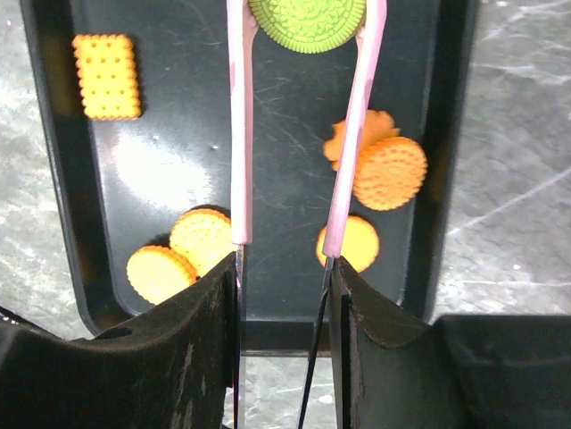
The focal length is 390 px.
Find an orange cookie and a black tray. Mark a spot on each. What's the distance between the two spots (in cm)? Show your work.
Orange cookie: pixel (392, 164), depth ≈ 23.1 cm
Black tray: pixel (142, 169), depth ≈ 25.2 cm
Gap across the image ≈ 15.8 cm
Depth gap = 25.2 − 23.1 = 2.1 cm
Straight-line distance = √(gap across the image² + depth gap²) = √(15.8² + 2.1²) = 15.9 cm
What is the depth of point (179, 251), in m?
0.258
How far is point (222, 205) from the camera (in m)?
0.261
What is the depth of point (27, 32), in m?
0.203
